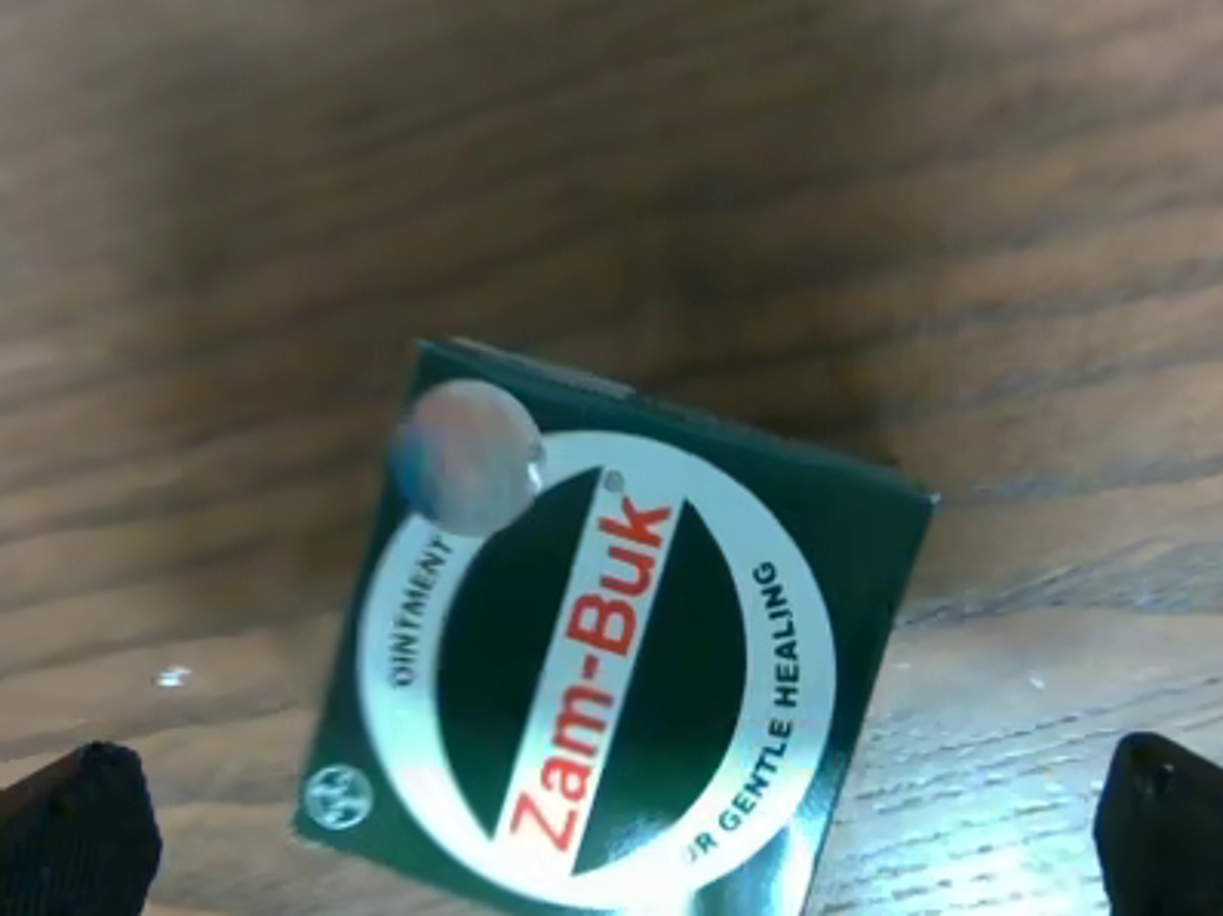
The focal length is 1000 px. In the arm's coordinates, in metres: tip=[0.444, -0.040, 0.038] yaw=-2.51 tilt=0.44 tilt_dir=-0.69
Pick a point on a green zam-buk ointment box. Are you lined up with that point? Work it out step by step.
Green zam-buk ointment box: at (609, 690)
Where the gripper would land: (613, 727)
Gap right in the image ≈ -0.001 m
Gap up in the image ≈ 0.004 m
Image right, in the arm's axes = (cos(yaw), sin(yaw)) = (cos(-2.51), sin(-2.51)) = (-0.807, -0.590)
Image up, in the arm's axes = (-sin(yaw), cos(yaw)) = (0.590, -0.807)
Move = gap right × image right + gap up × image up = -0.001 × (-0.807, -0.590) + 0.004 × (0.590, -0.807) = (0.003, -0.003) m
Target = tip + move = (0.444, -0.040) + (0.003, -0.003) = (0.447, -0.043) m
Length of the move = √(0.003² + (-0.003)²) = 0.004 m
Lined up (within 0.02 m)? 0.004 < 0.02, so yes
